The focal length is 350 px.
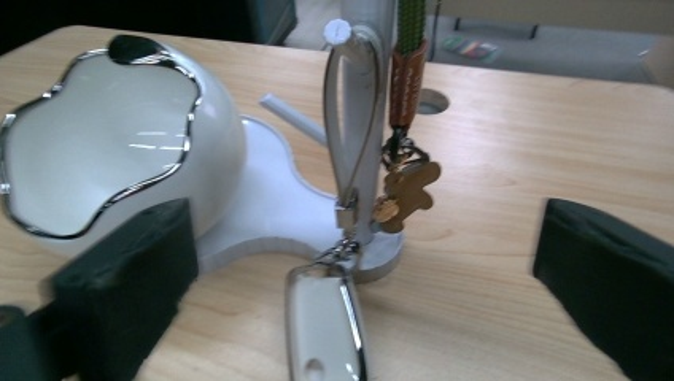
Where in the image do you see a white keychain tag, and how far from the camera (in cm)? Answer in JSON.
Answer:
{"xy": [323, 323], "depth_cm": 17.5}

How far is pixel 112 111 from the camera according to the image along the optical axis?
234 mm

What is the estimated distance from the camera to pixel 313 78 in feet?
1.286

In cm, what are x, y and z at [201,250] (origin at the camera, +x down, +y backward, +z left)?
(3.8, -22.1, 8.6)

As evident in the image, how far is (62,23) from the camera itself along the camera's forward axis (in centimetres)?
100.4

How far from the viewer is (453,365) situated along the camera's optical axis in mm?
183

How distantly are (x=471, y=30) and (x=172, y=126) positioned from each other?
6.906 ft

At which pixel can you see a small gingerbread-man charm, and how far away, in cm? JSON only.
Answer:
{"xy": [407, 191], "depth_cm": 19.3}

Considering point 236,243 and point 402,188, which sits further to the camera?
point 236,243

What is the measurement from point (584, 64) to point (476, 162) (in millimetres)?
1861

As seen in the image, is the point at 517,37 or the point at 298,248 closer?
the point at 298,248

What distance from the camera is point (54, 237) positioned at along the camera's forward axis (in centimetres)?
16.1

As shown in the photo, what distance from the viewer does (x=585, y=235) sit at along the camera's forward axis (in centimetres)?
7.0

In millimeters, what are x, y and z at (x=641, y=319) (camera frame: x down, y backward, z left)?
(23, -61, -54)

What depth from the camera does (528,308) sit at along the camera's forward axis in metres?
0.202

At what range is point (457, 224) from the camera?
0.808 ft

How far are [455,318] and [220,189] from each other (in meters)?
0.153

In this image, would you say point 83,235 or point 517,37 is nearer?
point 83,235

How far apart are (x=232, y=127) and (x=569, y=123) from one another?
30.7cm
